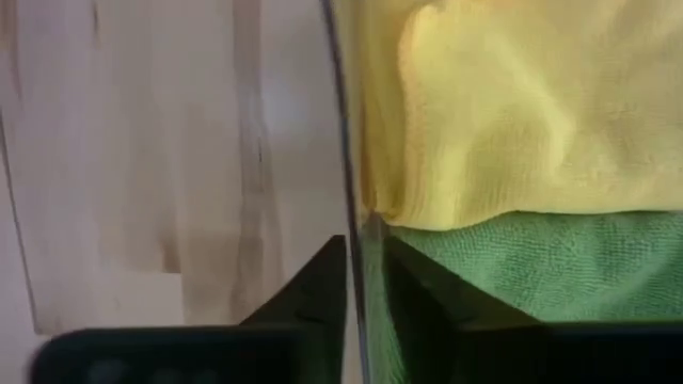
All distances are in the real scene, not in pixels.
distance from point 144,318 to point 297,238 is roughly 101 mm
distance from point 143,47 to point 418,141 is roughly 133 mm
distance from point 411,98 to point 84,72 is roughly 153 mm
